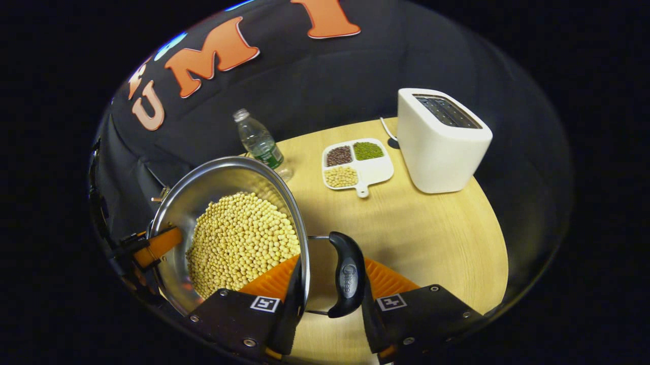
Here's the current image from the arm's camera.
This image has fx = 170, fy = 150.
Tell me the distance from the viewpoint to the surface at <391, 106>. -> 472 mm
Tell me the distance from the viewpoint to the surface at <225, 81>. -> 333 mm
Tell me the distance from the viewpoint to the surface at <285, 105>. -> 468 mm
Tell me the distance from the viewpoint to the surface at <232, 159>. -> 190 mm
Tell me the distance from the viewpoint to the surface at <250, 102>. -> 434 mm
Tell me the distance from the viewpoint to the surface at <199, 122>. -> 438 mm
